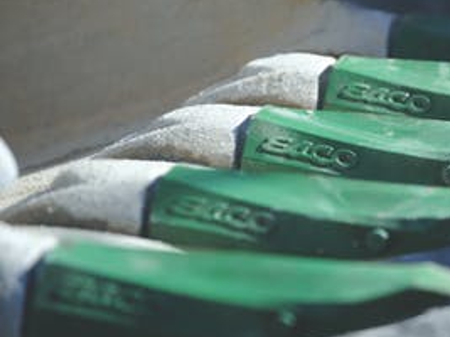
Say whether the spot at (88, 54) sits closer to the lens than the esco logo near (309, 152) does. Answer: No.
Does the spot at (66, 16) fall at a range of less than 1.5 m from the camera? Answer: No.
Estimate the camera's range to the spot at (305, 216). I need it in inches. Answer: 80.2 in.
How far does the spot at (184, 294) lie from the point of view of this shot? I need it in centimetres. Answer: 188.7 cm.
